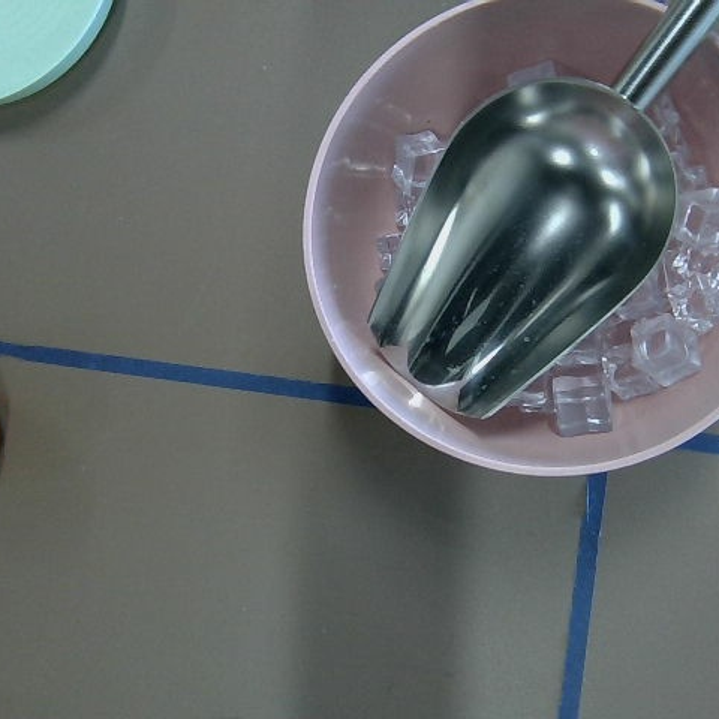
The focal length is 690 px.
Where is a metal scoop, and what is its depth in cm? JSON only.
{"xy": [541, 220], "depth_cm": 29.1}
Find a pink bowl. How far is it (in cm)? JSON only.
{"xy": [456, 60], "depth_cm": 31.9}
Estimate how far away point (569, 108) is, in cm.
27.9
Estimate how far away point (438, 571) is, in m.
0.38
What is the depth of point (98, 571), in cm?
40.2
